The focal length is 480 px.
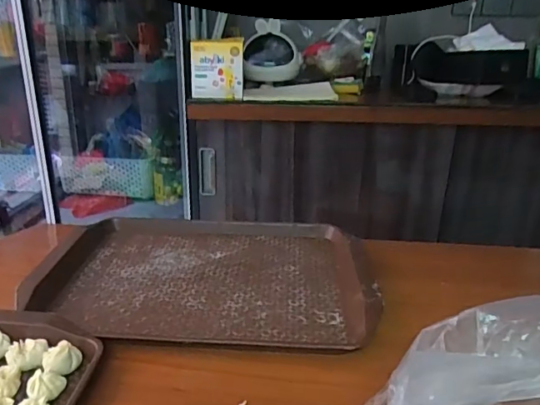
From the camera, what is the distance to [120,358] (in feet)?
1.52

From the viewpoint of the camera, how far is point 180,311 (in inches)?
21.97

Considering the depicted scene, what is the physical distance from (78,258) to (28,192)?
5.570ft

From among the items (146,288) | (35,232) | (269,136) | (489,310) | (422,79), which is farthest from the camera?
(422,79)

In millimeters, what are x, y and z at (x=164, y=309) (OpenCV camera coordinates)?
(-124, 126, 561)

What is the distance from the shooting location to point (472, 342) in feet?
1.35

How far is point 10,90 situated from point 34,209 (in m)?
0.59

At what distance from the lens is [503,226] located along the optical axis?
5.015 feet

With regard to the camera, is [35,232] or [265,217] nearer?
[35,232]

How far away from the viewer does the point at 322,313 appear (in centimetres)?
56.3

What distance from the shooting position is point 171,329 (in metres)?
0.53

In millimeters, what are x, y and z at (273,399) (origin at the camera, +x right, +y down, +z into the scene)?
(3, 178, 437)

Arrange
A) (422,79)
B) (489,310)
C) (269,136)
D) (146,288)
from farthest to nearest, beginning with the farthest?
1. (422,79)
2. (269,136)
3. (146,288)
4. (489,310)

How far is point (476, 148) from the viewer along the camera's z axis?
1.44 meters

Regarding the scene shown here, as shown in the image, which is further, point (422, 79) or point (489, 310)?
point (422, 79)

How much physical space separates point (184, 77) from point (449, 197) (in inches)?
33.89

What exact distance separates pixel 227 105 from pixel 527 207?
953 millimetres

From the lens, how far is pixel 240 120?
1370 mm

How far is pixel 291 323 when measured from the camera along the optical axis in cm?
54.1

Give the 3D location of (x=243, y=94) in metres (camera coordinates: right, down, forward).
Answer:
(-0.077, -0.312, 1.391)

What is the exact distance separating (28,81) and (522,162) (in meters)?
1.46

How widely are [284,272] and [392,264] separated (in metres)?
0.15

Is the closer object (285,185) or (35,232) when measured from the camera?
(35,232)
